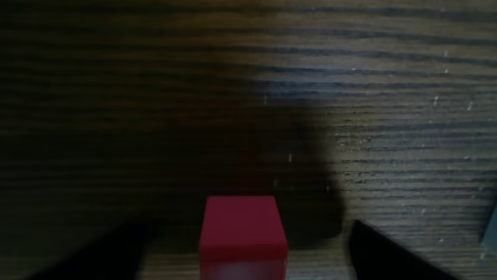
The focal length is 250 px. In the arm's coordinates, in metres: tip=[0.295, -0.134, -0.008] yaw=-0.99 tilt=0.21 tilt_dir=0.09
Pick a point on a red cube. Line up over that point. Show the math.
Red cube: at (242, 238)
Where the gripper would land: (243, 226)
Offset right in the image ~ -0.001 m
Offset up in the image ~ 0.013 m (measured in the arm's xy plane; from this camera angle, the point appears below the landing spot)
Image right, in the arm's axes = (cos(yaw), sin(yaw)) = (cos(-0.99), sin(-0.99)) = (0.549, -0.836)
Image up, in the arm's axes = (-sin(yaw), cos(yaw)) = (0.836, 0.549)
Move = offset right * image right + offset up * image up = -0.001 * (0.549, -0.836) + 0.013 * (0.836, 0.549) = (0.010, 0.008) m
Target = tip + move = (0.295, -0.134) + (0.010, 0.008) = (0.305, -0.126) m
Length of the move = sqrt(0.010**2 + 0.008**2) = 0.013 m
Lined up before the move (within 0.02 m)? 0.013 < 0.02, so yes
